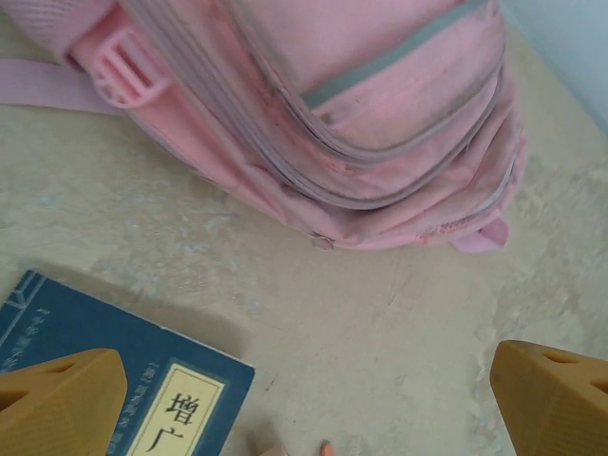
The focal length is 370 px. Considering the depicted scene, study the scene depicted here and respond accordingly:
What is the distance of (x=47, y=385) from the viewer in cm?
7.3

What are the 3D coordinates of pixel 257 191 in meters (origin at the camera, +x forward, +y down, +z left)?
(0.218, -0.020, 0.025)

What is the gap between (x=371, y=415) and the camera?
26.9cm

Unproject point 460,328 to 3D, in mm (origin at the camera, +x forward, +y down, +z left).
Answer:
(318, 89, -138)

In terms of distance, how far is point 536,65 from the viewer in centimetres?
42.2

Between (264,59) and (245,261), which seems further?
(245,261)

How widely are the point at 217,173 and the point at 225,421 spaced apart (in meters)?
0.138

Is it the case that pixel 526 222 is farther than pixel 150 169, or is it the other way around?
pixel 526 222

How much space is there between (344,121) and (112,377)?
16.5cm

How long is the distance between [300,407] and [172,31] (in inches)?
9.25

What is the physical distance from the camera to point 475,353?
12.69 inches

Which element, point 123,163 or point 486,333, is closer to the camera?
point 123,163

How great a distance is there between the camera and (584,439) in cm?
6.5

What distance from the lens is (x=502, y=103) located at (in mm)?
304

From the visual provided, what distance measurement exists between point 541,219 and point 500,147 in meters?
0.158

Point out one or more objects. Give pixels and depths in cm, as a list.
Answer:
- blue book (142, 348): 19.4 cm

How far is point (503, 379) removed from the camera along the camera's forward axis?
8.9 cm

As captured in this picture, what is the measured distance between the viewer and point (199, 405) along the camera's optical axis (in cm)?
19.8
